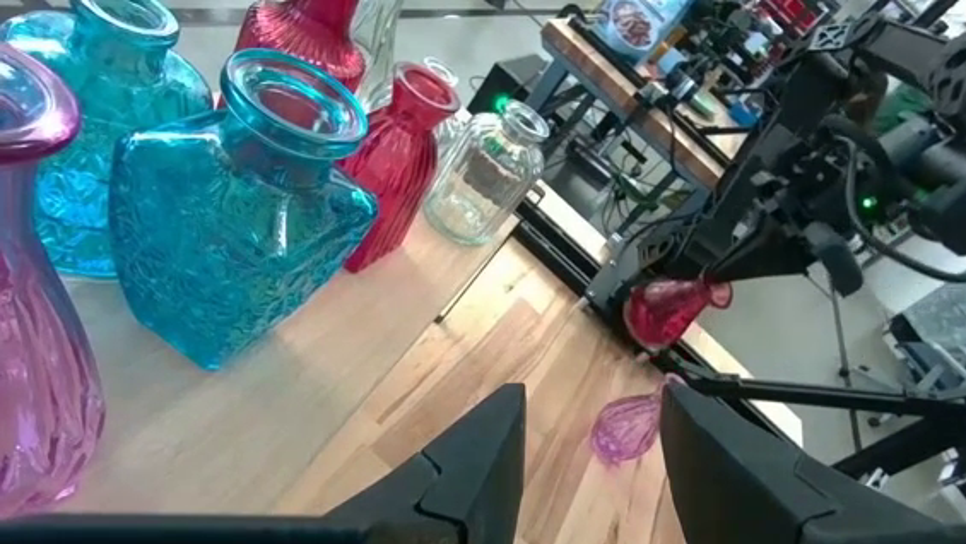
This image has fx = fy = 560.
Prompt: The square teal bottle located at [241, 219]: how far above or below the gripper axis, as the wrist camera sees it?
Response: 21mm up

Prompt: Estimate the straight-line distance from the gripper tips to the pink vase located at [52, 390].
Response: 151mm

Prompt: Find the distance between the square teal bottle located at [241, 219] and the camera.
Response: 189mm

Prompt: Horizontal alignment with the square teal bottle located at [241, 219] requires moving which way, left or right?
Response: Left

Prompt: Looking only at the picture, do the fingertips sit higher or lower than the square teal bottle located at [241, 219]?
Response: Lower

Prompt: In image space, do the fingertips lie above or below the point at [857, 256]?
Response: Below

